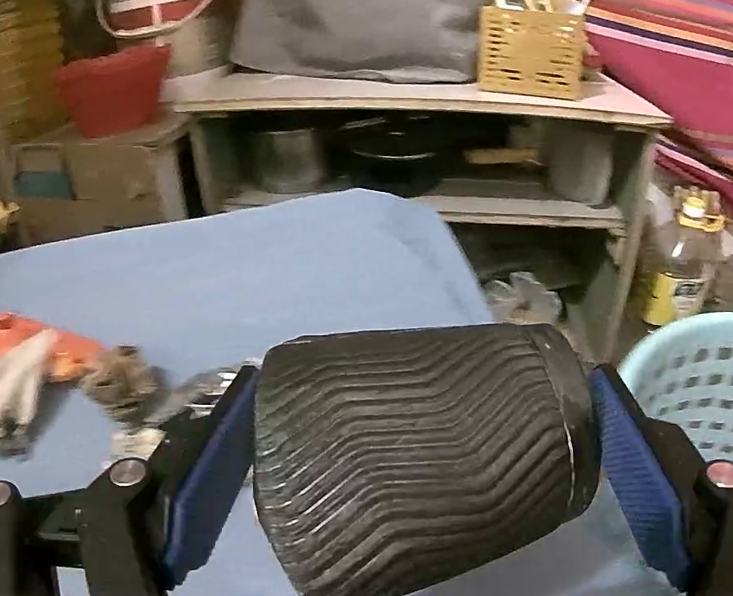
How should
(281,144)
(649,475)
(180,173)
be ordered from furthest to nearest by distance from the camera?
(281,144), (180,173), (649,475)

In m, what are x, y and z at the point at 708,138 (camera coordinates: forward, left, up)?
(0.936, -0.792, 0.359)

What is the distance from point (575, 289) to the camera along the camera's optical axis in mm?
1018

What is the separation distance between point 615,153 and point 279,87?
563 mm

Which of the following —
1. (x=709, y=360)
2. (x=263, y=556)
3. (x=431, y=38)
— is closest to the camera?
(x=263, y=556)

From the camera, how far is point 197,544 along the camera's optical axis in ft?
0.244

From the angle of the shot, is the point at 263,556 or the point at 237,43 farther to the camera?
the point at 237,43

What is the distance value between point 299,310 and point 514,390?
0.911ft

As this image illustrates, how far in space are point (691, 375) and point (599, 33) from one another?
838 mm

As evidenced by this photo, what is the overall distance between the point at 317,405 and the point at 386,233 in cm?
36.3

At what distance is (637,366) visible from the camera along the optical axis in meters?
0.266

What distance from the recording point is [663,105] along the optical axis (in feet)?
3.002

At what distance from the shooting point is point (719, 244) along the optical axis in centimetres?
91.9

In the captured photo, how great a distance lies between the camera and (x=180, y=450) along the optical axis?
8.5cm

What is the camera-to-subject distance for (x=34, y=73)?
76.4cm

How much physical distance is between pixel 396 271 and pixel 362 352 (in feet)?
0.962

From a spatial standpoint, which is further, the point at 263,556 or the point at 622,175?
the point at 622,175

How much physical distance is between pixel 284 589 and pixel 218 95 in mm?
729

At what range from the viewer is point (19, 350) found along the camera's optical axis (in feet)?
0.943

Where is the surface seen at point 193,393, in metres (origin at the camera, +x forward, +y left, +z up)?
(0.275, 0.100, -0.056)

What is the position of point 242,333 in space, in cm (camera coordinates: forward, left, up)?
(35.2, 8.9, -2.6)

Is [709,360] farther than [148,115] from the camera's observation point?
No

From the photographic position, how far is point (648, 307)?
986 millimetres
